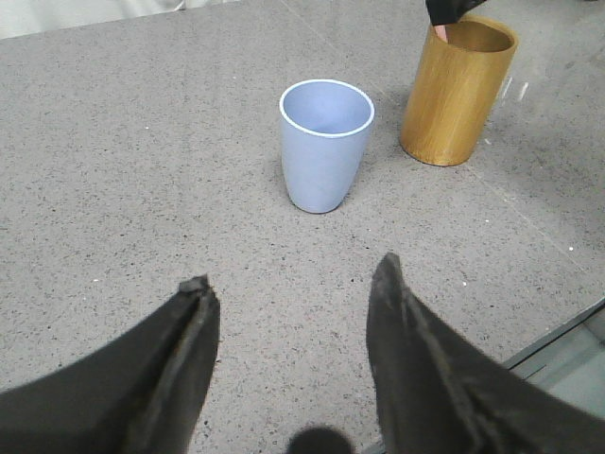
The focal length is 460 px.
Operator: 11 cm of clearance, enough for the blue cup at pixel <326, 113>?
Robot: Yes.
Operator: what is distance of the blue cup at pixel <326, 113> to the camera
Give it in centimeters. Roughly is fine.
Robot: 43
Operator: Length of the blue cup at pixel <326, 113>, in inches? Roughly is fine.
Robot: 5
